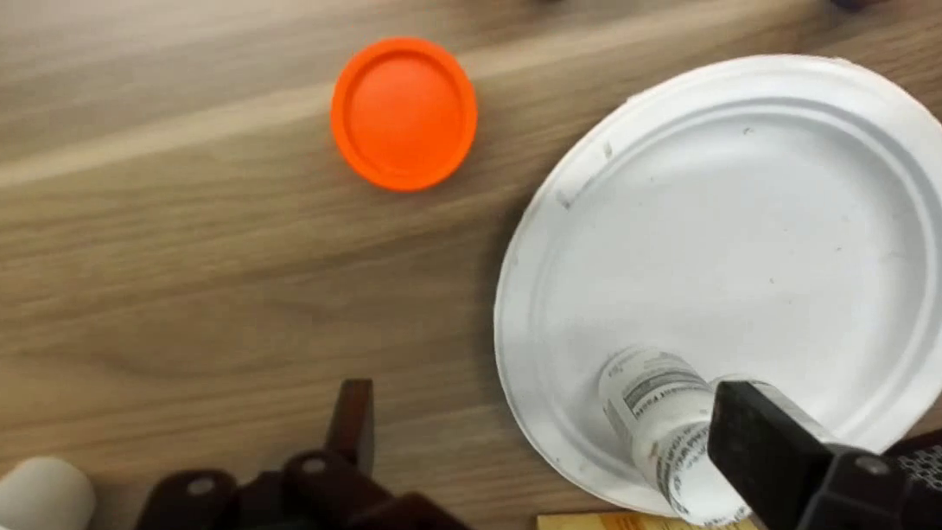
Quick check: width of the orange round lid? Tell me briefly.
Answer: Around 5.0 cm across.
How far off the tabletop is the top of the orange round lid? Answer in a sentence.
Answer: It reaches 5.6 cm.
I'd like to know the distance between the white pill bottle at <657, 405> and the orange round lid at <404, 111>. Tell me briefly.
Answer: Roughly 15.4 cm in a straight line.
